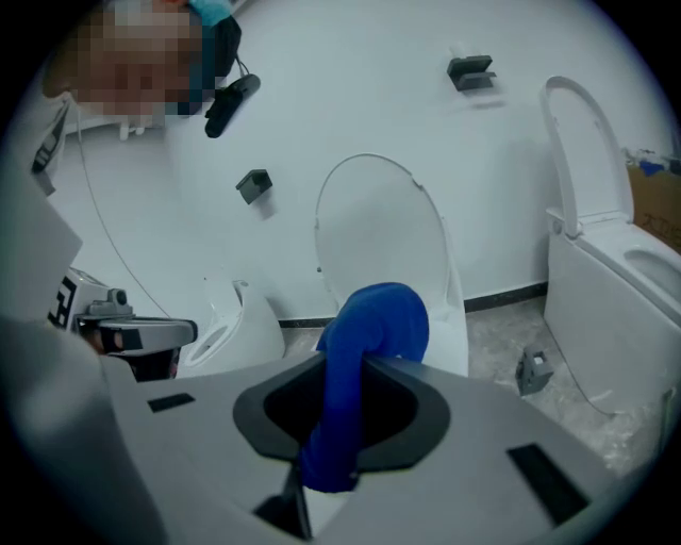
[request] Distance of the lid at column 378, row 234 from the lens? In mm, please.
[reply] 387 mm.
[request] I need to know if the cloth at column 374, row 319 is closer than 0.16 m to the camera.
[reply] Yes.
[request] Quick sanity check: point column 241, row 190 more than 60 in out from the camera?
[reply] No.
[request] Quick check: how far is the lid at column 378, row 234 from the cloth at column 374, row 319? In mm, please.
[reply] 316 mm.
